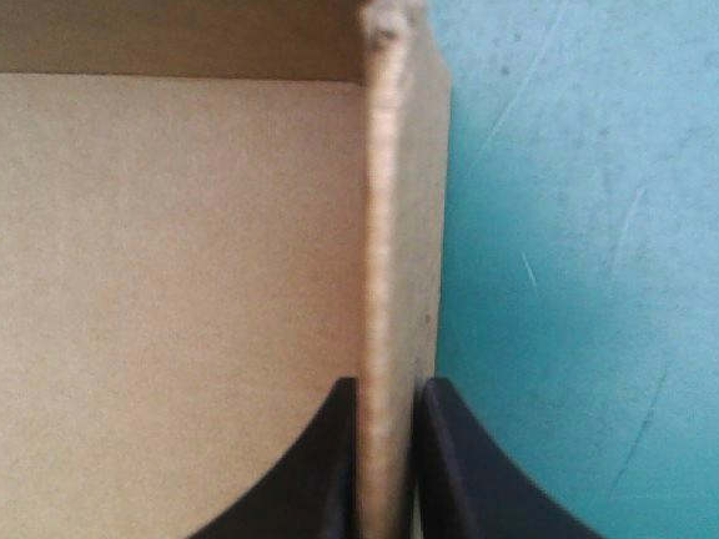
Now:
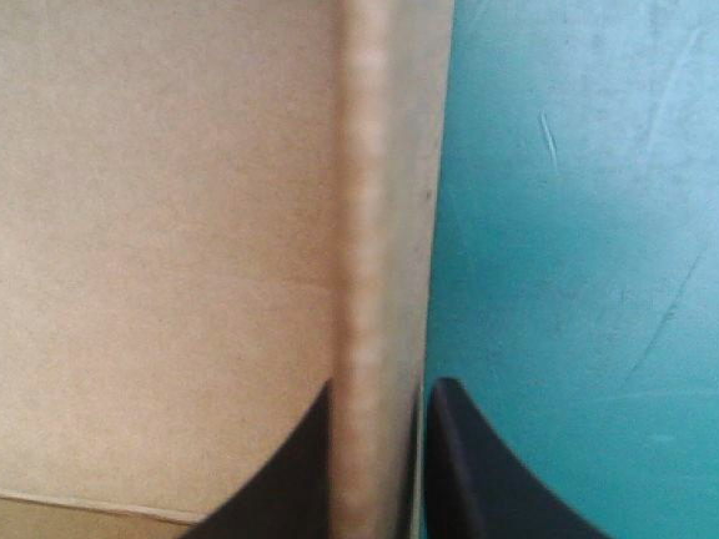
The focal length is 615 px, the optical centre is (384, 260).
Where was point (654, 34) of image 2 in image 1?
[609, 190]
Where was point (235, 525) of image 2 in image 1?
on the gripper
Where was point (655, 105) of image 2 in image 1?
[616, 245]
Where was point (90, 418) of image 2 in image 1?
[129, 520]
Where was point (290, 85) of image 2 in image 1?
[318, 229]
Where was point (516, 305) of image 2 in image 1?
[510, 413]
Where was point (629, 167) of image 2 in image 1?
[599, 295]
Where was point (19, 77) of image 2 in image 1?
[99, 223]
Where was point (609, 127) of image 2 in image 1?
[579, 263]
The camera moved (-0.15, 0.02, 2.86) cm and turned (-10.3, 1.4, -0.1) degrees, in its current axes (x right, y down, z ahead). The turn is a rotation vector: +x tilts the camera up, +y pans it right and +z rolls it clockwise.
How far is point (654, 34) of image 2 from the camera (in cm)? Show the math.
In image 1: (609, 190)
Lens distortion: small
Corrected for the turn = (609, 190) rotated by (10.3, -1.4, 0.1) degrees = (600, 76)
Shift in x = 600 − 654 = -54 px
Pixels from centre = 600 − 384 = 216 px
Depth = (focal length × move right − pixels from centre × move ahead) ÷ shift = (615 × (-0.15) − 216 × 2.86) ÷ (-54) = (-92.25 − 617.76) ÷ (-54) = -710.01 ÷ (-54) = 13.1 cm
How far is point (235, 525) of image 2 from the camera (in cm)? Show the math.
In image 1: it moves with the camera, so can't triangulate
Estimated depth ≈ 7.1 cm
